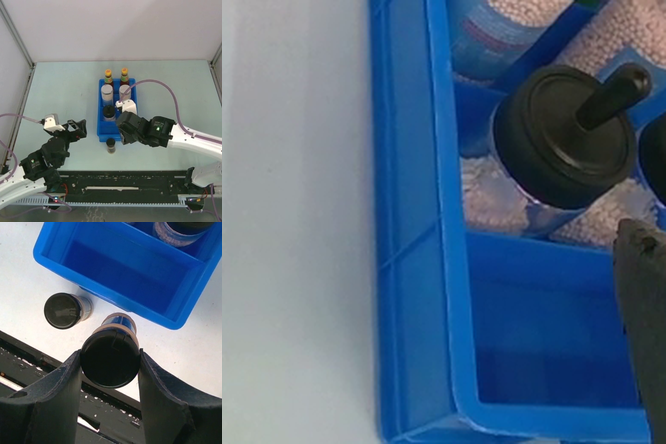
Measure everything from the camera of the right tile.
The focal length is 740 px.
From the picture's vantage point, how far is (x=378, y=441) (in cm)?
34.3

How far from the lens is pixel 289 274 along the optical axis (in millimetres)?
354

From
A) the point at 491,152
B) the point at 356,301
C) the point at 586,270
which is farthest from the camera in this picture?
the point at 586,270

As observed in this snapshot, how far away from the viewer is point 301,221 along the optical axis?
0.368 metres

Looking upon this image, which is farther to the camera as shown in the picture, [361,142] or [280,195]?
[361,142]

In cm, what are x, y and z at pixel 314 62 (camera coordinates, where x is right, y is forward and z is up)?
(-7.5, 41.2, 9.2)

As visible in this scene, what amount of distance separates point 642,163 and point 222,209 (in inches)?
8.13

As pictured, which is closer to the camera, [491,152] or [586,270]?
[491,152]

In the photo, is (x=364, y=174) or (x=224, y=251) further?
(x=364, y=174)

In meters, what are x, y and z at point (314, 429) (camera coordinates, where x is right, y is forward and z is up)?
(-0.058, 0.331, -0.091)

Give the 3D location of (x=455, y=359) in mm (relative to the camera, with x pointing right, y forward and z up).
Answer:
(4, 280, -51)

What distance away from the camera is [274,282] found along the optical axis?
34.9 centimetres

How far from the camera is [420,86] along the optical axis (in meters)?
0.353

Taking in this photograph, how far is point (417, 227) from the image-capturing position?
1.096 ft

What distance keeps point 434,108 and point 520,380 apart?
0.150 meters

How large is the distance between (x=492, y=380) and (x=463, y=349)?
0.329ft

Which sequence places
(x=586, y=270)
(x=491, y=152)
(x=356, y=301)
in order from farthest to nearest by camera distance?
1. (x=586, y=270)
2. (x=356, y=301)
3. (x=491, y=152)

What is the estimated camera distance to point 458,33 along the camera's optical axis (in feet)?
1.239

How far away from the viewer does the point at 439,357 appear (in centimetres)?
29.9

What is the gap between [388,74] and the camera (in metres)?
0.399

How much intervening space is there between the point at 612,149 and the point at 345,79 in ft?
0.551

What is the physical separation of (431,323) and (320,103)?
0.156m

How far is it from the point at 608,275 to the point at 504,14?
150 millimetres
